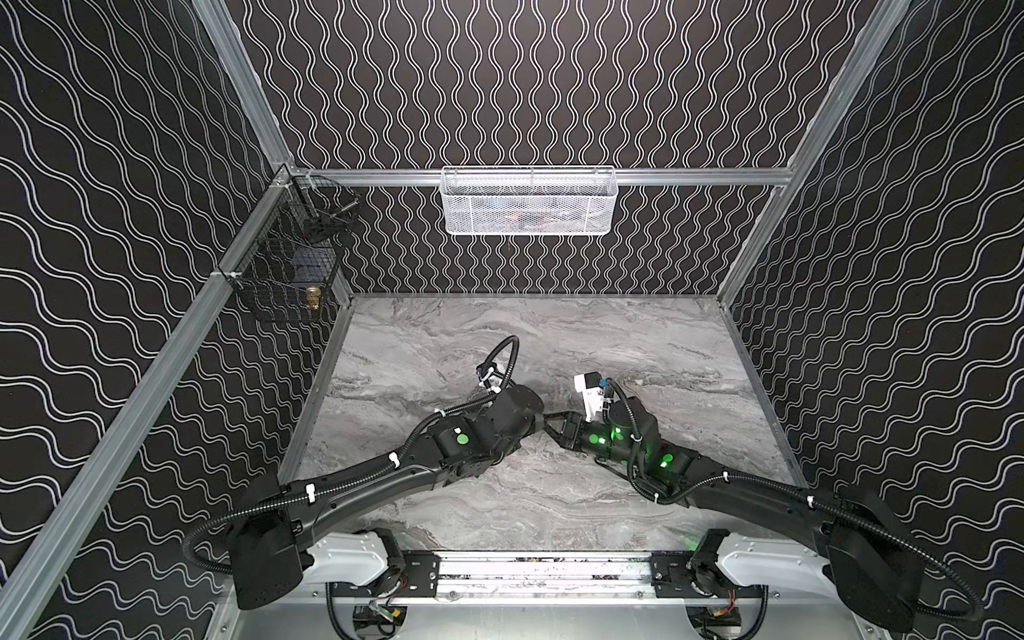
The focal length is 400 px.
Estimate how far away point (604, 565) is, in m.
0.772
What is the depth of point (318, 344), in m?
1.116
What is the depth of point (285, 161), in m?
0.901
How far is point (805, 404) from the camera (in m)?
0.920
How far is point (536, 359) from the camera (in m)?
1.080
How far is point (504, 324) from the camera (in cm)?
115.8
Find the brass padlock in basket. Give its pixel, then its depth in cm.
(313, 293), 82.1 cm
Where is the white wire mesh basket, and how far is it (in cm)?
(562, 205), 96.2 cm
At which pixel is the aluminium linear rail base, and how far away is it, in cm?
(493, 578), 77.0 cm
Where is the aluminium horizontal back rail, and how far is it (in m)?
(298, 177), 0.927 m
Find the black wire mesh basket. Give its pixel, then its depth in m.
(287, 270), 0.948 m
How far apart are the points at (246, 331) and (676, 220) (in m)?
1.049
